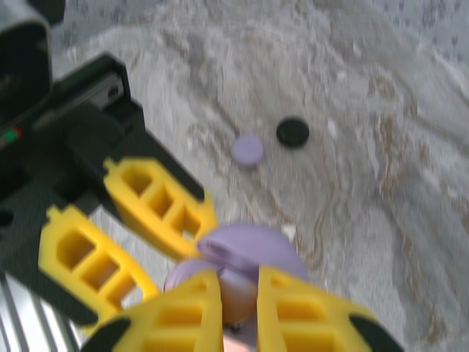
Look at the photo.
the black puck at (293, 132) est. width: 5 cm
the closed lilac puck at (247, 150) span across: 5 cm
